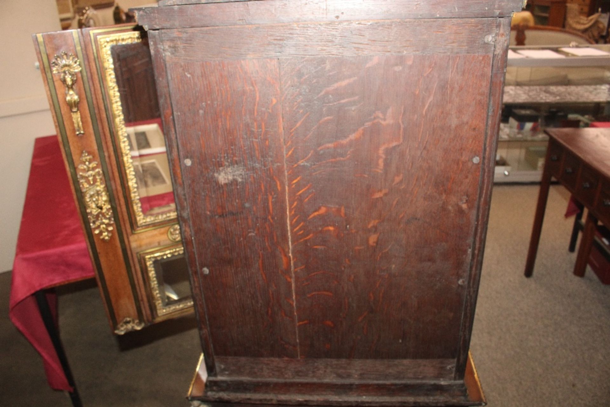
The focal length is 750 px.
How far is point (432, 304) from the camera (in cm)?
192.6
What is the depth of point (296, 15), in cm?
166.2
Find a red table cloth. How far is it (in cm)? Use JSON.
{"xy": [45, 251], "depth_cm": 246.7}
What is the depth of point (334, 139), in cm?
175.1
